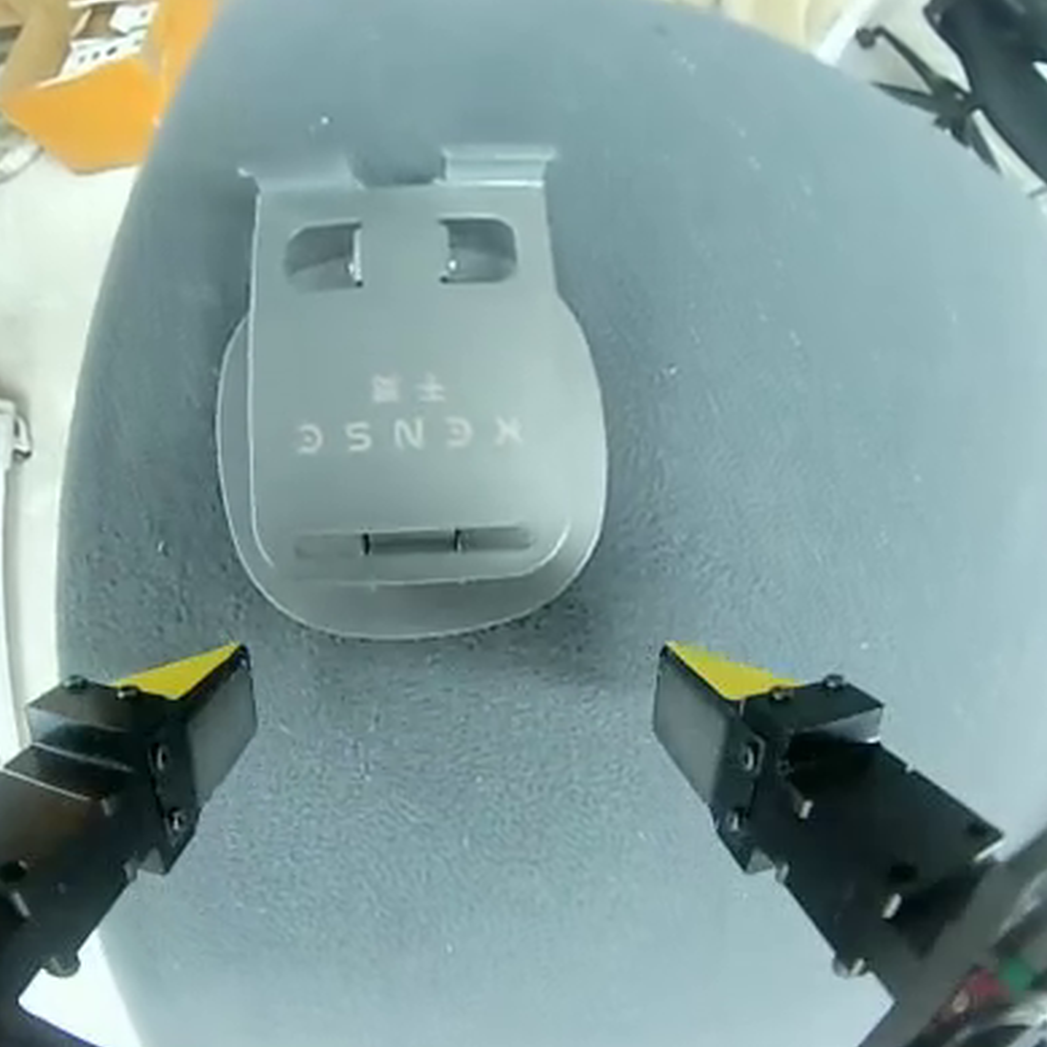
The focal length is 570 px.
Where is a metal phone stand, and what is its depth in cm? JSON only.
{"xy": [410, 456], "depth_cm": 10.2}
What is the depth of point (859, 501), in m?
0.128
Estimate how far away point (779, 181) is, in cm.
13.1
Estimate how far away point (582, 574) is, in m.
0.124
